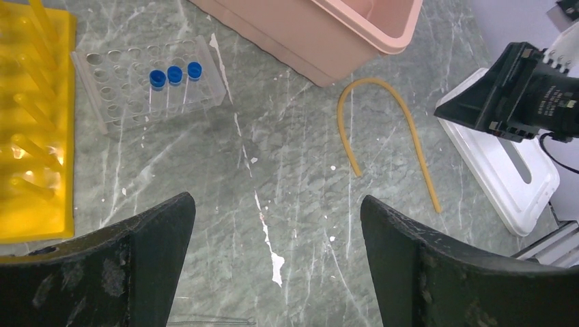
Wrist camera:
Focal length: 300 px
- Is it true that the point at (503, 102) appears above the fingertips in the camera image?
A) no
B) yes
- B
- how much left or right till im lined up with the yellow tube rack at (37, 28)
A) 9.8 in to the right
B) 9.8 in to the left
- B
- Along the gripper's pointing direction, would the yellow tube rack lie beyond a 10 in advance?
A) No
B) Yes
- A
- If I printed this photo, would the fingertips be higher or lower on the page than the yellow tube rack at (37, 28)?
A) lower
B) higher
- A
